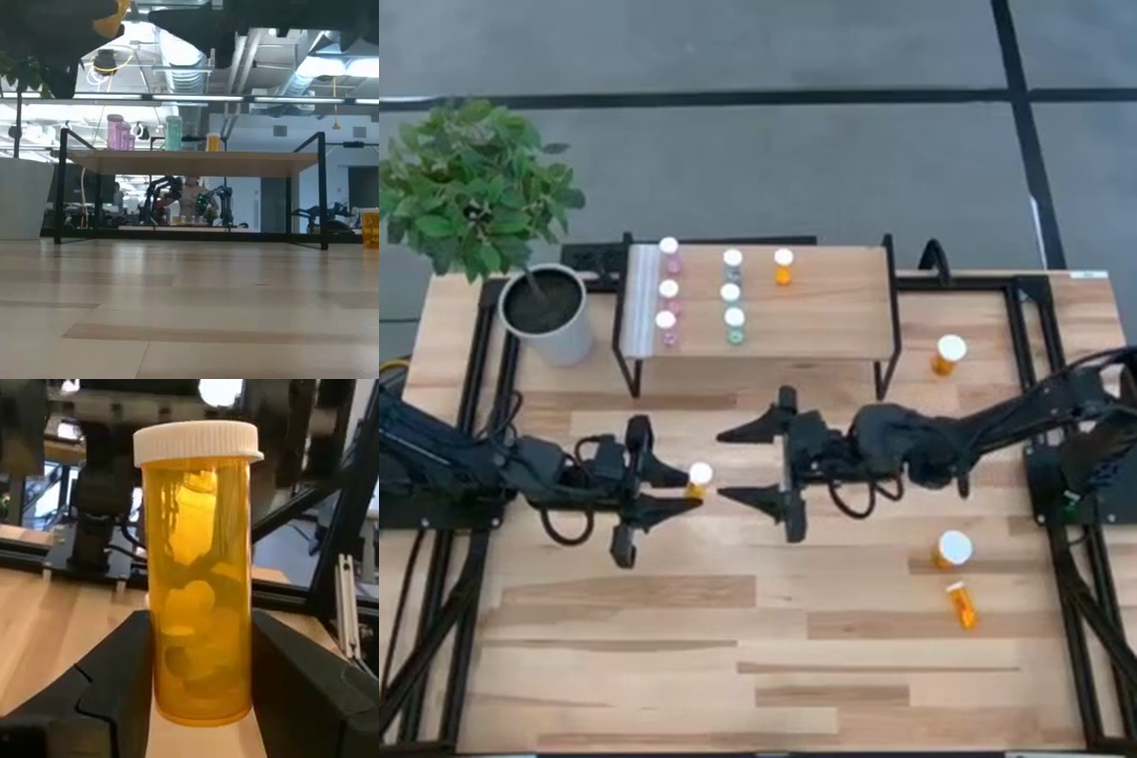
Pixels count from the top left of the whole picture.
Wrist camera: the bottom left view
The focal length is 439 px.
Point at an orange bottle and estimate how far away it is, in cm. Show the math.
Location: (197, 572)
Edge pixels: (198, 421), (198, 726)
Apparent size = 726 - 421 = 305 px
True size ≈ 6.4 cm
Distance = focal length · true size / apparent size = 439 · 6.4 / 305 = 9.2 cm
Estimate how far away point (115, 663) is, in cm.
7.6
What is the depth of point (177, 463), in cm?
8.8
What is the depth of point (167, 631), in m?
0.09
